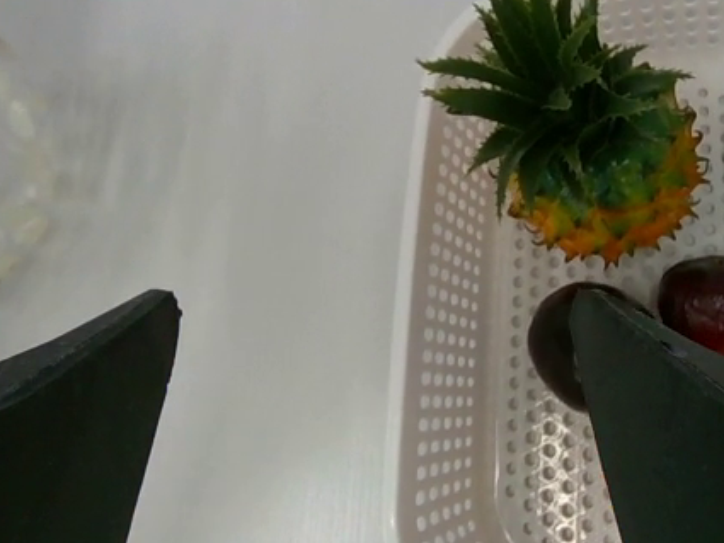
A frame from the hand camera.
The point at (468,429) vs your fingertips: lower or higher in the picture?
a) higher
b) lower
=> b
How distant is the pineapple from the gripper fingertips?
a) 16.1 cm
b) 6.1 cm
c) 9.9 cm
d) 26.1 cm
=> a
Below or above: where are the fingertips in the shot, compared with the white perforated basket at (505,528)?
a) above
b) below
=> a
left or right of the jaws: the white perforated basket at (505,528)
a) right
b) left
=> a
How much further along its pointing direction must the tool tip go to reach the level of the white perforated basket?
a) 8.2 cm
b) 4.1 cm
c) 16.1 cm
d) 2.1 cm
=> d
